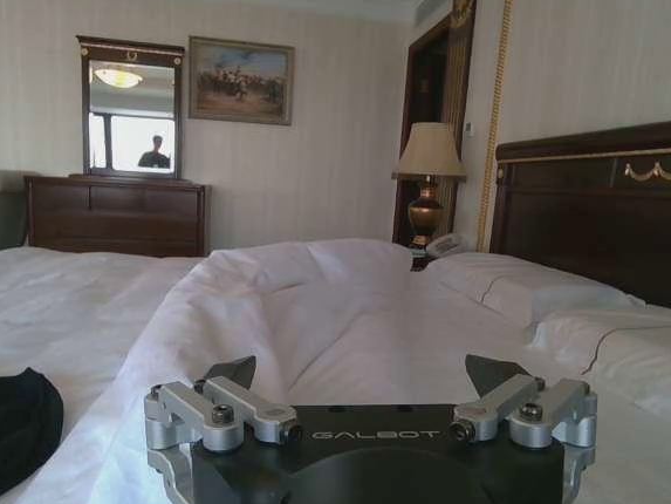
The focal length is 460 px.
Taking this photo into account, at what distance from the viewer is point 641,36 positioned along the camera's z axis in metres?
1.51

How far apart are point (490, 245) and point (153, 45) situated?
9.172 ft

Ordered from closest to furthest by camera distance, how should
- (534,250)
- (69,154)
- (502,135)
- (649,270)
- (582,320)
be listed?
(582,320) → (649,270) → (534,250) → (502,135) → (69,154)

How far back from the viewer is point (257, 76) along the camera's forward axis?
142.25 inches

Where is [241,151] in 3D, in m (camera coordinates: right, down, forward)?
(-0.746, -0.797, 3.689)

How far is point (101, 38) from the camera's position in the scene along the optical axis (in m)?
3.31

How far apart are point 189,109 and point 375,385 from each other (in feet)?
11.31

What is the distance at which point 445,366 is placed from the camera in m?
1.00

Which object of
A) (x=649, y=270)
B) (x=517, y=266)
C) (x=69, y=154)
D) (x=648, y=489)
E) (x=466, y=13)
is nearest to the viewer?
(x=648, y=489)

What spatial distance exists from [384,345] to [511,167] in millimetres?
1706

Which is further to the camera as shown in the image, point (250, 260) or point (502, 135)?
point (502, 135)

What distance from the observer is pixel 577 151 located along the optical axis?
1688 millimetres

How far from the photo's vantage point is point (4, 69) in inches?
129.80

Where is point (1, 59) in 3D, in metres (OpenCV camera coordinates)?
(-2.372, -1.369, 3.283)

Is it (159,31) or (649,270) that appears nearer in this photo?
(649,270)

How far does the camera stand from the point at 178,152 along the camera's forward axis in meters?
3.56

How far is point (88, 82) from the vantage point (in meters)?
3.37

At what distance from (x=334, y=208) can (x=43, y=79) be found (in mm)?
2349

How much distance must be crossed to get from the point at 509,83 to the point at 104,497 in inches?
96.90

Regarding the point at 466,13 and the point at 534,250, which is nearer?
the point at 534,250

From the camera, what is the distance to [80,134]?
3.45m

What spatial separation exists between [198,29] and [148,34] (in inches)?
14.47

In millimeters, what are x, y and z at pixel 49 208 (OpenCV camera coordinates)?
(-1901, -292, 3060)
